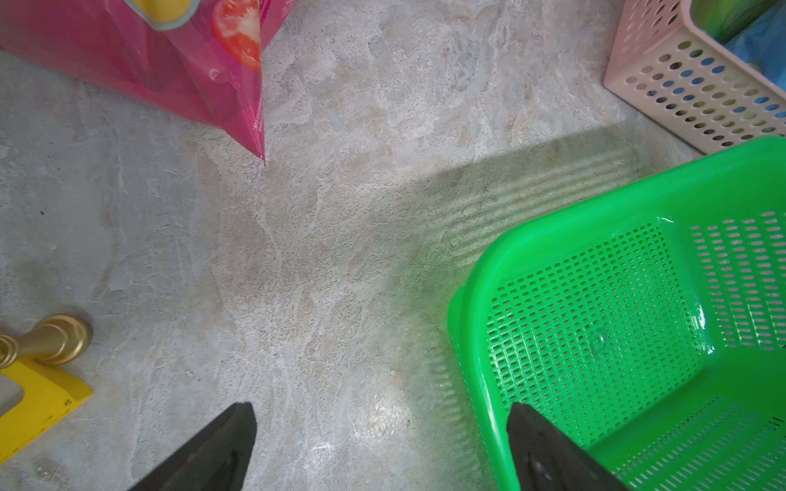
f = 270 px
How should the TCP move, along its own three axes, to reach the pink basket seen at [672, 70]?
A: 0.291 metres right, 0.118 metres down, 0.262 metres forward B: 0.291 metres left, 0.118 metres up, 0.262 metres forward C: 0.291 metres left, 0.118 metres down, 0.262 metres forward D: 0.291 metres right, 0.118 metres up, 0.262 metres forward

D: 0.291 metres right, 0.118 metres up, 0.262 metres forward

How far forward must the end effector still travel before its fingertips draw level with the gold knob seen at [66, 338]?
A: 0.034 metres B: 0.069 metres

B: 0.069 metres

How far do I shift left or right to line up with the gold knob seen at [66, 338]?
A: 0.199 metres left B: 0.199 metres right

A: 0.199 metres left

